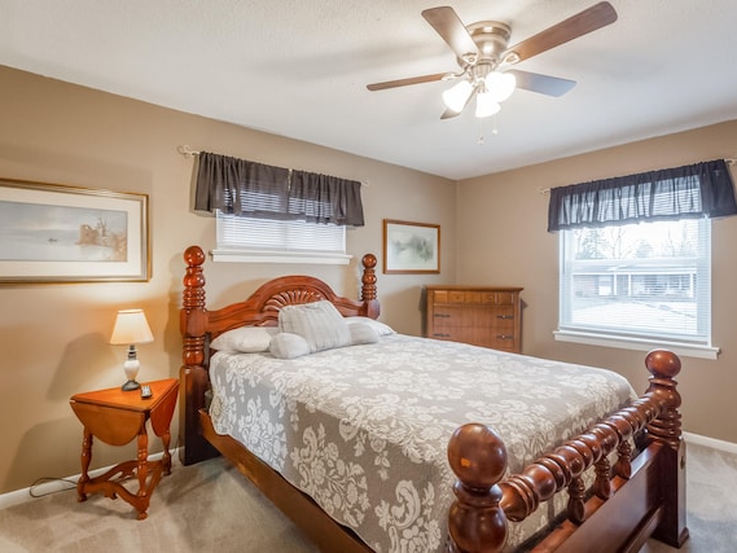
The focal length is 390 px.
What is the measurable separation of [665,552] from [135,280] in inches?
127

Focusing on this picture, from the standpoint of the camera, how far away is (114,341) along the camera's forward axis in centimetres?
217

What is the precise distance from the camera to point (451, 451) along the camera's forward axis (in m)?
1.00

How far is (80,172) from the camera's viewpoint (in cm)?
236

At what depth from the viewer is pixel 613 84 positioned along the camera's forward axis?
2.41 meters

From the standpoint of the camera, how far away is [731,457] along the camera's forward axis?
9.31 feet

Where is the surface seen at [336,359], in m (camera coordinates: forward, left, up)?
(2.43, 0.20, -0.52)

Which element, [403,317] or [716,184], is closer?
[716,184]

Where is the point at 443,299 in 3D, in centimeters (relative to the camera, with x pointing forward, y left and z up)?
(397, -75, -24)

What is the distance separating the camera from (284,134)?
3.21 meters

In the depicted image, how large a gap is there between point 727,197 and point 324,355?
309 cm

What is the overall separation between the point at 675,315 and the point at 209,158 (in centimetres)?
384

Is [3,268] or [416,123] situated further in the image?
[416,123]

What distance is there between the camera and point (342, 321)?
2933 millimetres

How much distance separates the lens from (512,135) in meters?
3.26

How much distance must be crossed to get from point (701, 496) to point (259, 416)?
2.57m

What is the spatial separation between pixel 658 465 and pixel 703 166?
235cm

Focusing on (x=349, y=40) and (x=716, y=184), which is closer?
(x=349, y=40)

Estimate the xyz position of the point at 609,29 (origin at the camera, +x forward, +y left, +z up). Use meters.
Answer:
(1.87, -1.12, 1.15)

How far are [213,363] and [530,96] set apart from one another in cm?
269

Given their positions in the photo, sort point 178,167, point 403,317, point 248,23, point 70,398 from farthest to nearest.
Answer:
1. point 403,317
2. point 178,167
3. point 70,398
4. point 248,23

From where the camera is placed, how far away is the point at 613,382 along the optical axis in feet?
6.53

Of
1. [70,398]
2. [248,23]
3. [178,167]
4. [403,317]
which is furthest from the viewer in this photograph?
[403,317]
